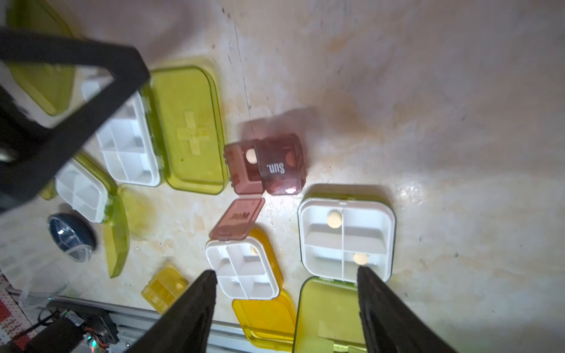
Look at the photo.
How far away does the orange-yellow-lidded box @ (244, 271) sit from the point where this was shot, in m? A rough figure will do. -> 0.19 m
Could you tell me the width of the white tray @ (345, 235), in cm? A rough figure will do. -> 7 cm
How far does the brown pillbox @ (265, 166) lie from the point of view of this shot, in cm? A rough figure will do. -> 14 cm
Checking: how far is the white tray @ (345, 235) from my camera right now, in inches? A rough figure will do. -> 6 in
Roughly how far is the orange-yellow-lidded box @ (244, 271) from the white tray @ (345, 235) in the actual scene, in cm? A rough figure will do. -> 10 cm
